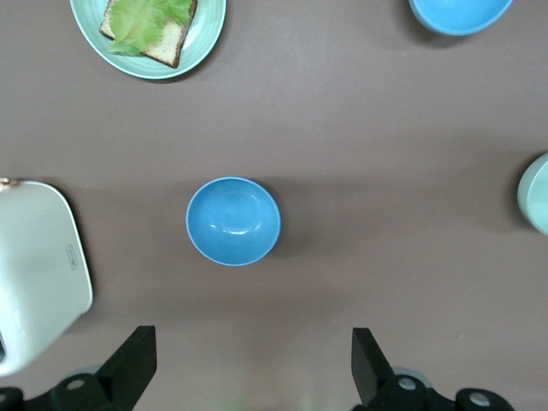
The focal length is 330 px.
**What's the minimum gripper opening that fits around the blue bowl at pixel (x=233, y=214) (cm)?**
13.6 cm.

